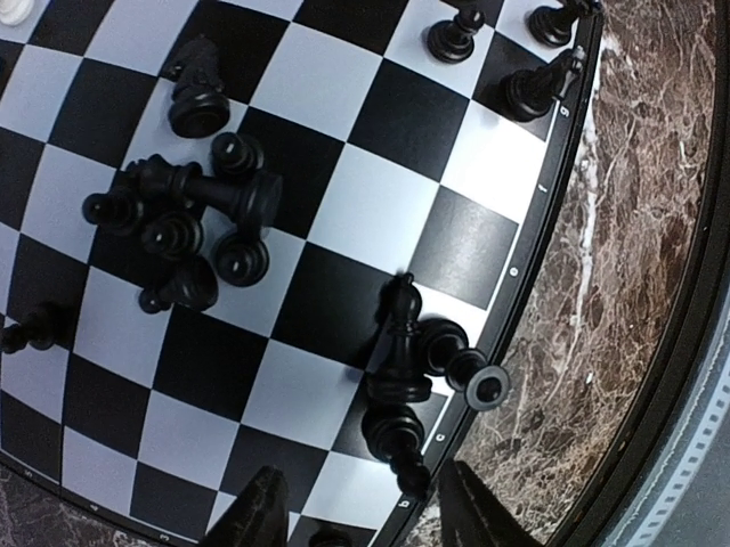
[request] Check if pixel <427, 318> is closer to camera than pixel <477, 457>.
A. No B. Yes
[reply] B
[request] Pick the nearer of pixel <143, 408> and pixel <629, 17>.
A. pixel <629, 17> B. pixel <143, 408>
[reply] B
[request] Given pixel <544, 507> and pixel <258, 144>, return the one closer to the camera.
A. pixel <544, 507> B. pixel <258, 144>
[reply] B
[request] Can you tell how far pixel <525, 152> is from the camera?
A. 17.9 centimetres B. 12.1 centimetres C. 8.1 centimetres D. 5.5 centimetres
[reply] B
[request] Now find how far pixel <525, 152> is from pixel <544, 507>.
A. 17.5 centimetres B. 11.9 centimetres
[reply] A
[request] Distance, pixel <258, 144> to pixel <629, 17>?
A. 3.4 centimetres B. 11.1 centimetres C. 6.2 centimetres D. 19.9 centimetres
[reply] D
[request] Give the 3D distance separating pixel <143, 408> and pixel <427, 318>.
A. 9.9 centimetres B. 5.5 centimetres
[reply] A
